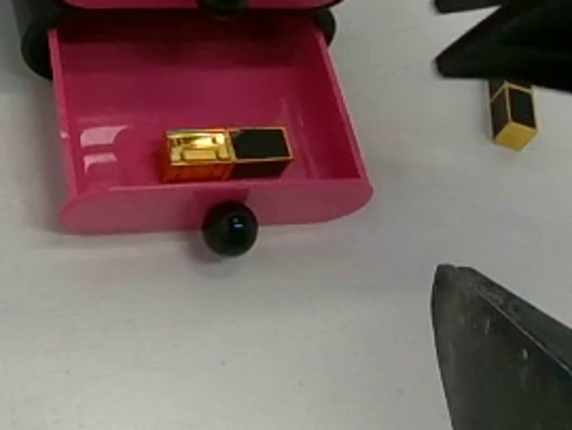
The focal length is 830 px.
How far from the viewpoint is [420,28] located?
62.8 cm

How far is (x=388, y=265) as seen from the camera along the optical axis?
0.50 m

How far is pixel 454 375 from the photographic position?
0.457ft

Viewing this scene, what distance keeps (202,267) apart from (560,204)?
26.4 cm

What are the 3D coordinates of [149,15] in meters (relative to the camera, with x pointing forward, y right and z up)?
(0.504, -0.084, 0.123)

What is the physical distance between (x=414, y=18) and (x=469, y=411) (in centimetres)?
53.7

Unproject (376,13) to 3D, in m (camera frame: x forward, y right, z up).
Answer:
(0.620, 0.066, 0.150)

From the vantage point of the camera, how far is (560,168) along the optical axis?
0.59 m

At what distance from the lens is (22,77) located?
1.577 ft

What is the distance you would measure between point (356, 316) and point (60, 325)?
0.537 feet

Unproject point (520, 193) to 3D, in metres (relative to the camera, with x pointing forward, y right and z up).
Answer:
(0.568, 0.156, 0.015)

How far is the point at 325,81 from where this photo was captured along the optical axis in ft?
1.67

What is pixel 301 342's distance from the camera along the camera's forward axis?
0.45 meters

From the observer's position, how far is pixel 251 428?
41.5 cm

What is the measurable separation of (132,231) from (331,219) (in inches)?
4.74

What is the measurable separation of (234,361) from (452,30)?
0.34m

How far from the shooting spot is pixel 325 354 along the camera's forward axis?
45.2 cm

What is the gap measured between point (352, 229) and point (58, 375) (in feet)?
0.65
